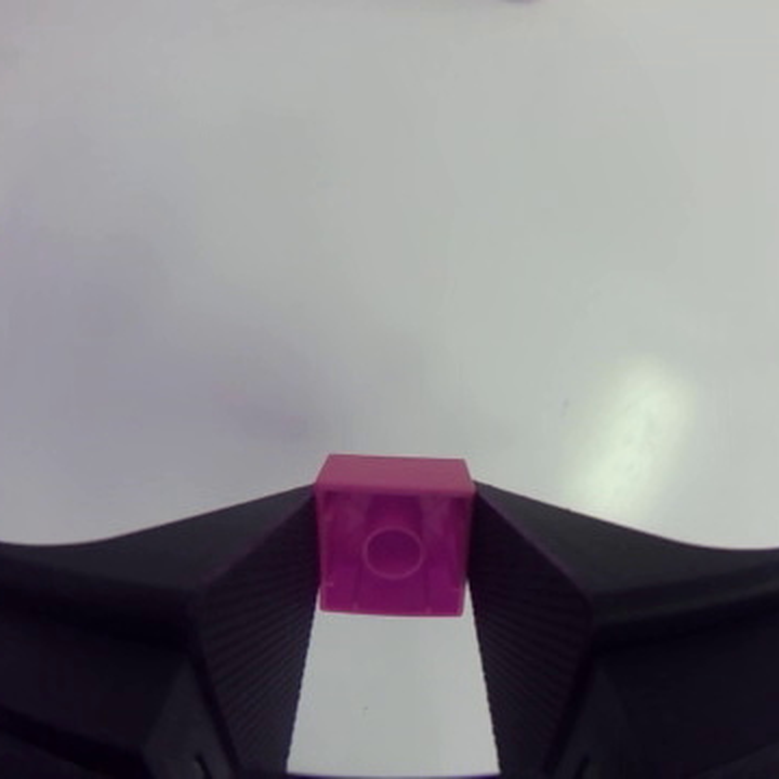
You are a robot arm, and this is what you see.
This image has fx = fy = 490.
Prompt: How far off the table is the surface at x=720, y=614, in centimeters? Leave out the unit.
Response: 15.5

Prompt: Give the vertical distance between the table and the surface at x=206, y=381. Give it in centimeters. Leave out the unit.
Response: 0.0

